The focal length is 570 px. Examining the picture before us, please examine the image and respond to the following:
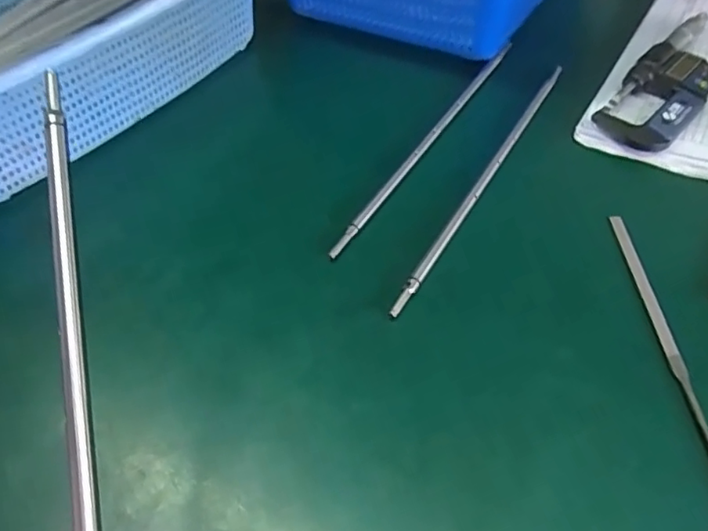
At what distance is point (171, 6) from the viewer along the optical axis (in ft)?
1.26

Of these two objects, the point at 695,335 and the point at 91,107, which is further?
the point at 91,107

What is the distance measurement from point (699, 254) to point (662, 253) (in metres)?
0.02

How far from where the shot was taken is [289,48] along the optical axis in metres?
0.52

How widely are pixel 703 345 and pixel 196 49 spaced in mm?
392

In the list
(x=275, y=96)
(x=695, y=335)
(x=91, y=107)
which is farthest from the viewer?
(x=275, y=96)

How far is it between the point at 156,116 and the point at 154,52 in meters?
0.05

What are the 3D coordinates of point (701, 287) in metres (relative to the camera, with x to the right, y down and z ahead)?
(0.187, 0.012, 0.317)

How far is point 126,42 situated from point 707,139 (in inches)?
15.42

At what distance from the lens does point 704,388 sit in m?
0.28

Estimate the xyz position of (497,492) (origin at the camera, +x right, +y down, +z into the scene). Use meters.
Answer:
(0.064, 0.102, 0.261)

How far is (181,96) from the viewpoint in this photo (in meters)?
0.46

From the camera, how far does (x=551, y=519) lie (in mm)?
251

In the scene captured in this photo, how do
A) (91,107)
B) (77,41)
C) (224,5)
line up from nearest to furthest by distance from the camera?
(77,41) → (91,107) → (224,5)

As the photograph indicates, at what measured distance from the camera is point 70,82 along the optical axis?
0.36 m

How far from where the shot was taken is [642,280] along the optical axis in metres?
0.32

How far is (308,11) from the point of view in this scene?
20.45 inches

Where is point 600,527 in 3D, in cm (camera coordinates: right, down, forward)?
(10.3, 11.0, 24.6)

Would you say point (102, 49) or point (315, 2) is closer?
point (102, 49)

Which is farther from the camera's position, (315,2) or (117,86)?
(315,2)

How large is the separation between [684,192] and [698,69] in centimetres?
11.0

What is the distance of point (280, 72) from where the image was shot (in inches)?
19.88

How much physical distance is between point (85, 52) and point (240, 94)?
0.495 ft
